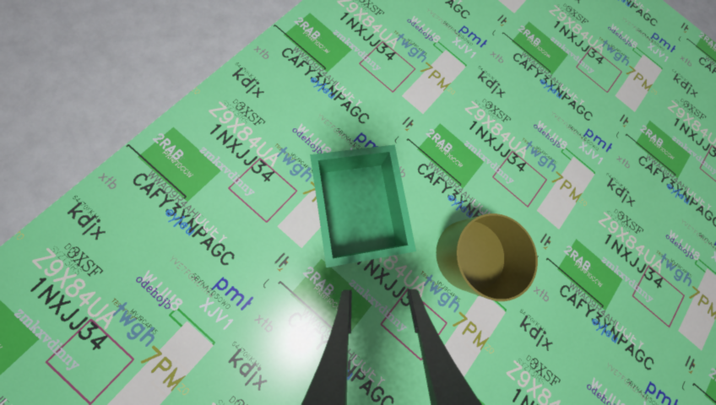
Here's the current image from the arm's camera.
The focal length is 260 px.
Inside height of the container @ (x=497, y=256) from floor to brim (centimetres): 4.1 cm
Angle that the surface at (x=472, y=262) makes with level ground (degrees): 0°
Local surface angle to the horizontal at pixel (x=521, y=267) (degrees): 89°
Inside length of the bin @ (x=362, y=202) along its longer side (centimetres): 8.6 cm
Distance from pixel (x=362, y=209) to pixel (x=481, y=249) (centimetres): 13.2 cm
